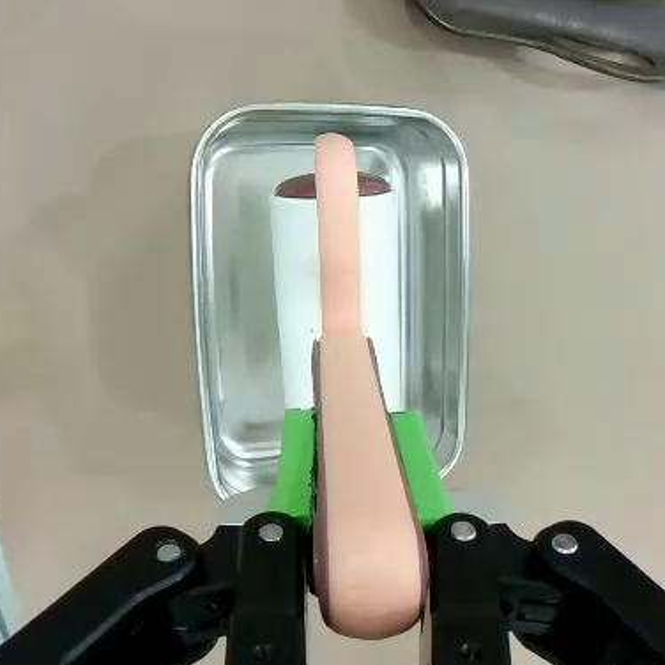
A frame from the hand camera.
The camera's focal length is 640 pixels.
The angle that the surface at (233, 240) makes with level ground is 2°.
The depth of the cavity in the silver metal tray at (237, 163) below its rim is 2.2 inches.
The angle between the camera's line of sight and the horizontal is 69°.
